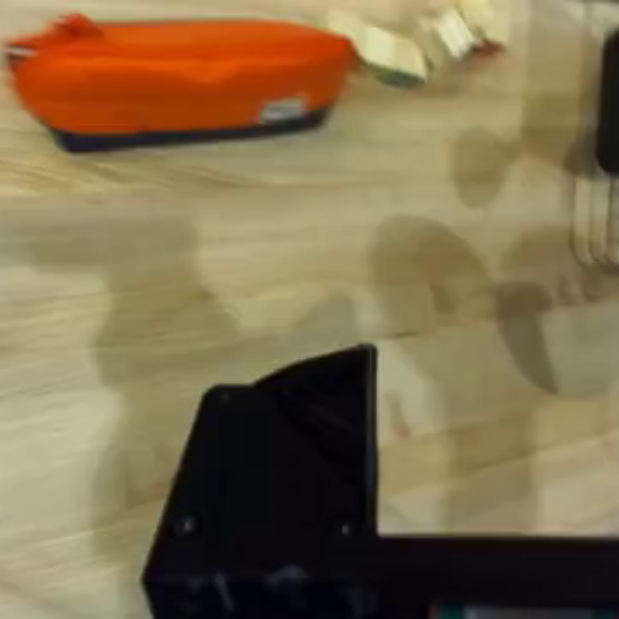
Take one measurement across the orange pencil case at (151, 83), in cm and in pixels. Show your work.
Real size ≈ 21.8 cm
Endpoints: (14, 83), (343, 83)
Size in the image = 343 − 14 = 329 px
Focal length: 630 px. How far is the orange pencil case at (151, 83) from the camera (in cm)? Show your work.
Distance from the camera = focal length × real size / size in the image = 630 × 21.8 / 329 = 41.7 cm
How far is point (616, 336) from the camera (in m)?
0.675
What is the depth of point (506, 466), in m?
0.609
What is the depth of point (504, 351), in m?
0.610
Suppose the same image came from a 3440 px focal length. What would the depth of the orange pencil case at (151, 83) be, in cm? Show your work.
Distance from the camera = focal length × real size / size in the image = 3440 × 21.8 / 329 = 227.9 cm
